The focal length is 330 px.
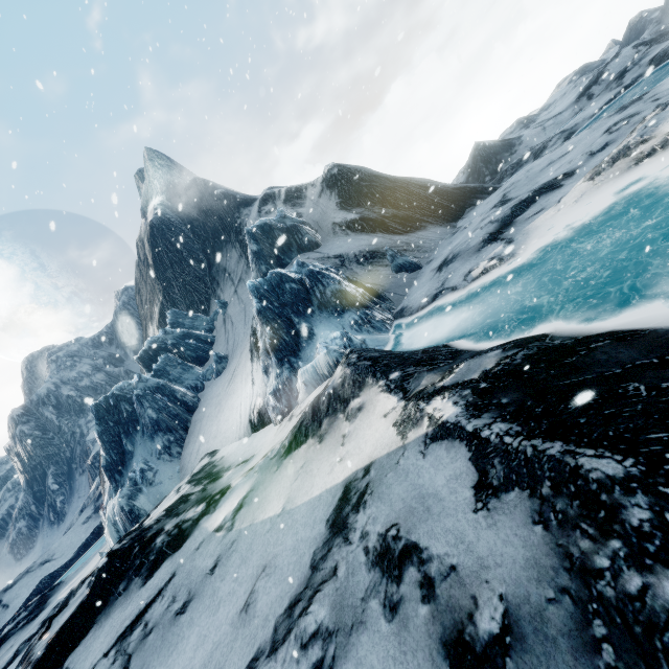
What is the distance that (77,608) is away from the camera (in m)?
8.84

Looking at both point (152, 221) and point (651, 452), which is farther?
point (152, 221)

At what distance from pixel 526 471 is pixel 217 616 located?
585 centimetres

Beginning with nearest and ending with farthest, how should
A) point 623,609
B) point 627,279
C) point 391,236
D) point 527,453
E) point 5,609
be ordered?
1. point 623,609
2. point 527,453
3. point 627,279
4. point 391,236
5. point 5,609

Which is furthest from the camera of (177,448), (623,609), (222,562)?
(177,448)

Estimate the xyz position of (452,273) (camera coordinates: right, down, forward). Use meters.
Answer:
(4.69, -2.44, 13.34)

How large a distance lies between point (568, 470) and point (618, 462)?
0.32m

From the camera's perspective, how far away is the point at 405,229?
2275 cm

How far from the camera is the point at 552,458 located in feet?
8.98

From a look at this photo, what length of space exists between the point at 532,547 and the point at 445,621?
909mm

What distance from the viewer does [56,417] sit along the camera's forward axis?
55.6 m

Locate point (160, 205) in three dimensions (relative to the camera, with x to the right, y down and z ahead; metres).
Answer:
(-22.41, -16.62, 43.06)

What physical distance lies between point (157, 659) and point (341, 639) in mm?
4986

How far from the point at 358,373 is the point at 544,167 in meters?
17.0

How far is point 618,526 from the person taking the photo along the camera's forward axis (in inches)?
83.8

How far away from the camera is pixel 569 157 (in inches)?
626

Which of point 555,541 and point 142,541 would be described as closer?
point 555,541

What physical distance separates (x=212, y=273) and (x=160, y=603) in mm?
32660

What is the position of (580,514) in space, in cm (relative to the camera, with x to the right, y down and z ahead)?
(172, 126, 234)

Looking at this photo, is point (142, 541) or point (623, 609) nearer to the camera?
point (623, 609)

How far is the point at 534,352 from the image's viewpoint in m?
4.78

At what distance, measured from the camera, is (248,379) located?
62.1 feet

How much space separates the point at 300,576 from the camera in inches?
183
